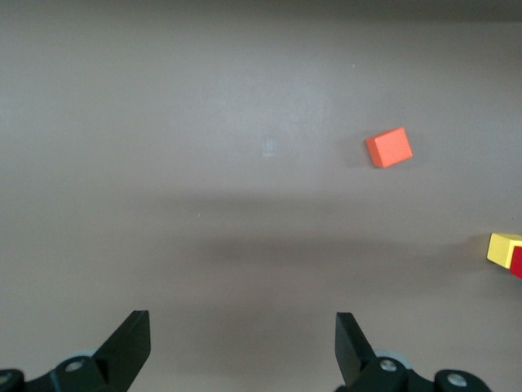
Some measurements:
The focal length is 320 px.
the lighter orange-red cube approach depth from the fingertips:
0.34 metres
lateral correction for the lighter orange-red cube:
right: 0.21 metres
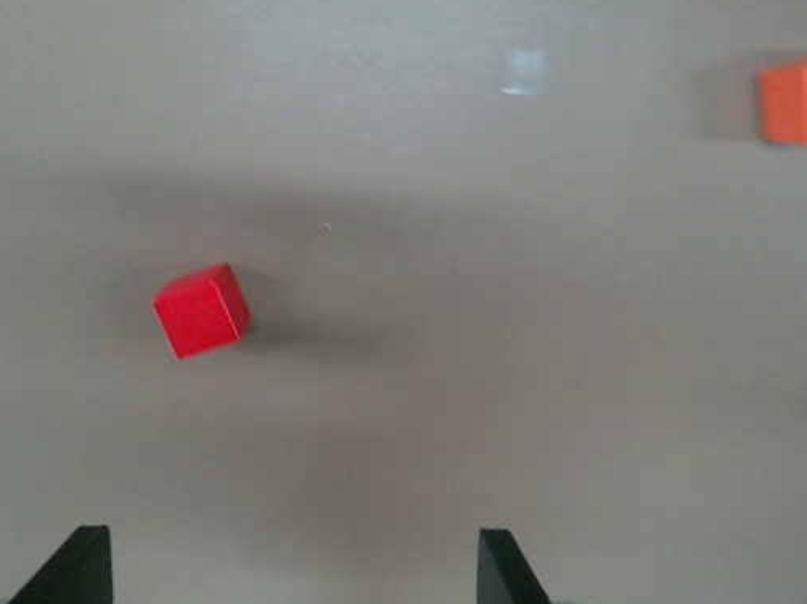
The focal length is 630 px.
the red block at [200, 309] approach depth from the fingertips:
0.27 metres
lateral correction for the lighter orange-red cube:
right: 0.31 metres
